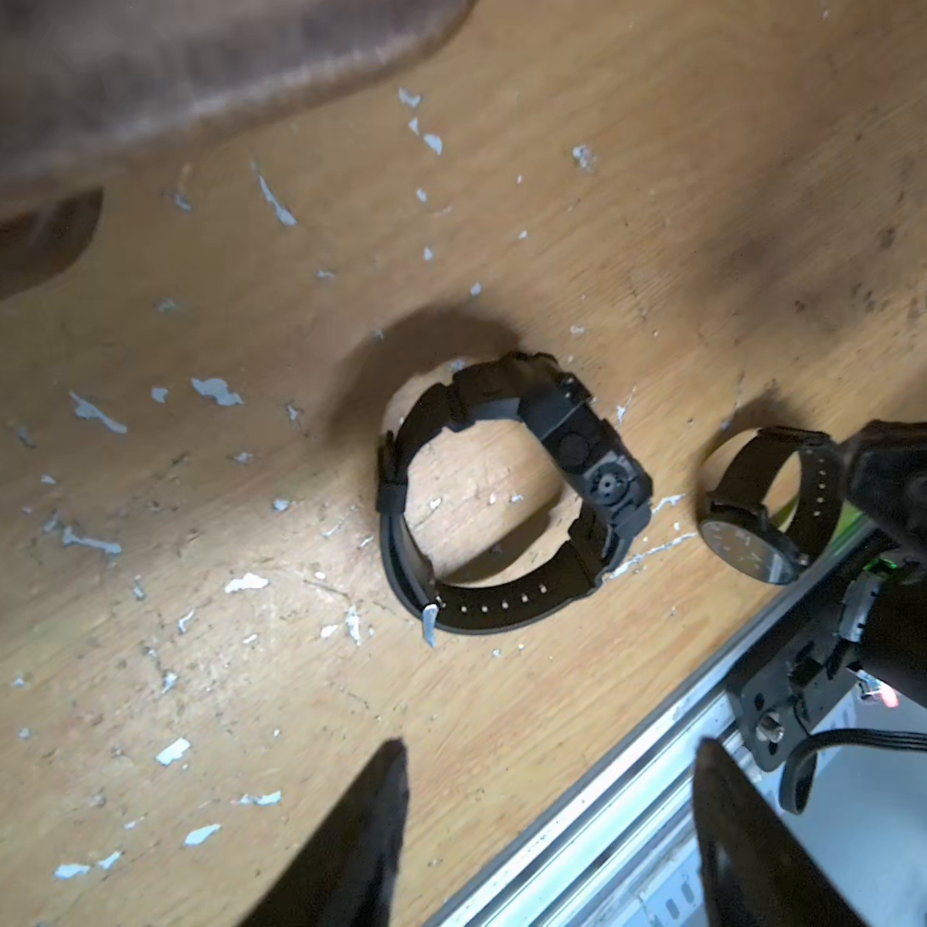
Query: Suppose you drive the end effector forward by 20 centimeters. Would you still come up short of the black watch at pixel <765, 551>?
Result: No
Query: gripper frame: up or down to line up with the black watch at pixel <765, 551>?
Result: down
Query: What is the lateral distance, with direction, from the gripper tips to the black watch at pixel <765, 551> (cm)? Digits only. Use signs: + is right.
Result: +8.6
